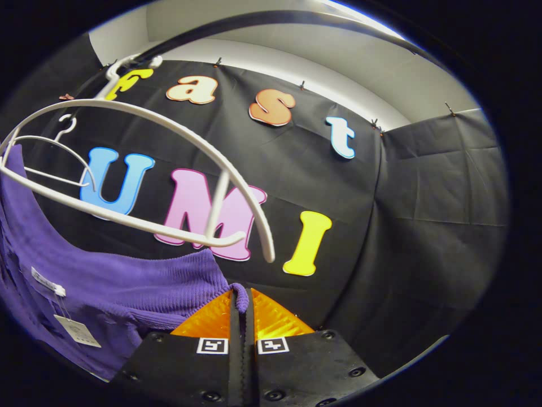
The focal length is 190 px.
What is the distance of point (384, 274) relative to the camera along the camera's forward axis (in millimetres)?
659

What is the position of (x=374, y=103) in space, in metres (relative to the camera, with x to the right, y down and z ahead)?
(0.989, -1.010, 1.206)

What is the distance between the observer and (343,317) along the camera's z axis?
68.2 cm

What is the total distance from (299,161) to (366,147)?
1.624 ft

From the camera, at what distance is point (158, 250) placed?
0.505 meters

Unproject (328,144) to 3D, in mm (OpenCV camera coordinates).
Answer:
(273, -303, 771)

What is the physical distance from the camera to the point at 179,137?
1.821 feet

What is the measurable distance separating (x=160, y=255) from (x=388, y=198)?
3.433ft

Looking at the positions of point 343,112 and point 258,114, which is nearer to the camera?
point 258,114

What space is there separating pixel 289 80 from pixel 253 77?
23.7cm

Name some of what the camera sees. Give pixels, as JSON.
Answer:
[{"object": "paper tag", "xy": [77, 331]}, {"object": "purple knitted garment", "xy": [104, 289]}, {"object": "white hanger", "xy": [144, 169]}]

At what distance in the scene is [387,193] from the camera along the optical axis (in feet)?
2.640

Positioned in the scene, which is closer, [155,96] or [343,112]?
[155,96]

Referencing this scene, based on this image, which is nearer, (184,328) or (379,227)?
(184,328)

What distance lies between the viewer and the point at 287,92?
0.753 metres

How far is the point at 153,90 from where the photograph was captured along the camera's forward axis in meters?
0.528

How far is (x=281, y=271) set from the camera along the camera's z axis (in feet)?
2.067

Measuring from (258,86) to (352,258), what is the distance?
1.028 m
